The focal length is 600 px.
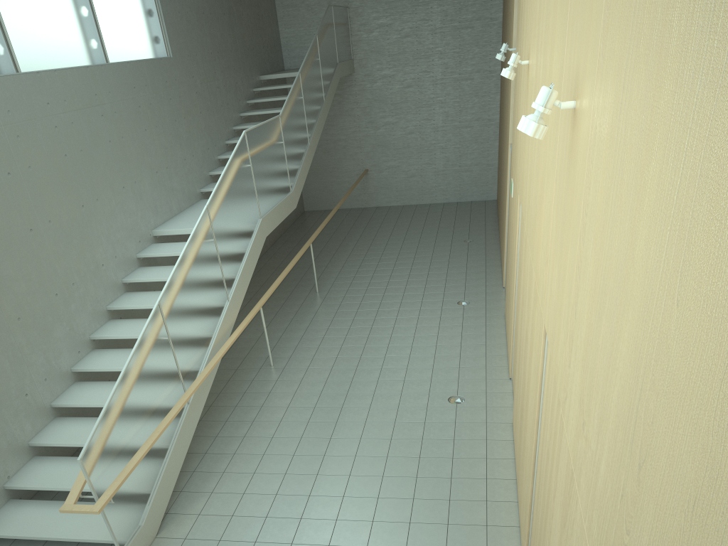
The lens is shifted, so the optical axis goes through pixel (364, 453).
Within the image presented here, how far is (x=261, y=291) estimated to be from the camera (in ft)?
34.3

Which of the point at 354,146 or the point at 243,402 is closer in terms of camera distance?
the point at 243,402

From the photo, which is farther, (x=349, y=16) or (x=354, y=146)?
(x=354, y=146)

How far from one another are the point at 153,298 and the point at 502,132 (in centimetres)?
766

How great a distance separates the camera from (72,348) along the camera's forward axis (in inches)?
258

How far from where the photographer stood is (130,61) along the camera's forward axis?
759 centimetres

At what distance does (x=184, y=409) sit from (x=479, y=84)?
11179 mm

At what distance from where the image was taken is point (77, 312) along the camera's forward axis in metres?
6.63

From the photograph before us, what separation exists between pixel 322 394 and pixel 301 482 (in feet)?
5.59

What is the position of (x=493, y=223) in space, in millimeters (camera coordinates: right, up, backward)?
(2703, 4796, -12582)

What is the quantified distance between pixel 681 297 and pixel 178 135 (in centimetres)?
941

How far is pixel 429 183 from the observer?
1427 centimetres

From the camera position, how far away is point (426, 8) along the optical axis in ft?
40.6

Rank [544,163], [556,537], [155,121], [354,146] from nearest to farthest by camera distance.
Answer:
[556,537] < [544,163] < [155,121] < [354,146]

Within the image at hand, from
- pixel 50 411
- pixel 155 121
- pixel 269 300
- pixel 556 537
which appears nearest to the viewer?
pixel 556 537

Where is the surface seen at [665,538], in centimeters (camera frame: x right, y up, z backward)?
(58, -16, -116)

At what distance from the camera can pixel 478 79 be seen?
42.4 ft

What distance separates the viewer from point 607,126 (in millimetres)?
1763

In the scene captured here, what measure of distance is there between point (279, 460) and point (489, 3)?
11.4 metres

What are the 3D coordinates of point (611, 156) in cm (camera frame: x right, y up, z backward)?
(70, 84, -171)

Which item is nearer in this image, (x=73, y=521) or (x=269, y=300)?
(x=73, y=521)

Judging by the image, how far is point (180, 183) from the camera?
8864 mm

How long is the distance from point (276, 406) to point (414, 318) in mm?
2859
